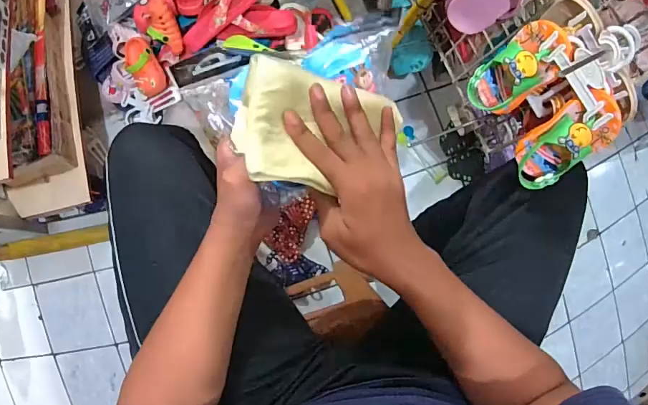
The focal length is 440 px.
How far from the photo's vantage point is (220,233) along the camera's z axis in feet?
1.376

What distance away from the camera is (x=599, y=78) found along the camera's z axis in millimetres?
379

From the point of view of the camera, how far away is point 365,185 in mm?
361

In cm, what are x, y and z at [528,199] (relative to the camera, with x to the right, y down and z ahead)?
(28.3, 0.8, 56.4)

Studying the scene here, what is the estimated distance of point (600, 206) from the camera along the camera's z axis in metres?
1.201

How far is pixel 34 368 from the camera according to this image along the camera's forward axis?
96.1cm

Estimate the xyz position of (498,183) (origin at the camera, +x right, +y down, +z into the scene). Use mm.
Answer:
(273, -20, 655)

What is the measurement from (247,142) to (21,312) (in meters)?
1.057

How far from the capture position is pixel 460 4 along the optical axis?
0.517 m

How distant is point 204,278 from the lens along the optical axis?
0.421 metres

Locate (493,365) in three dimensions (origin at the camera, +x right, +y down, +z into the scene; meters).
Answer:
(0.159, 0.159, 0.374)

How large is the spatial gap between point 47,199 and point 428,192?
0.903 metres

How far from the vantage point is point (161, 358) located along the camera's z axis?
0.399 meters

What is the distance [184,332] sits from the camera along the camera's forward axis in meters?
0.411
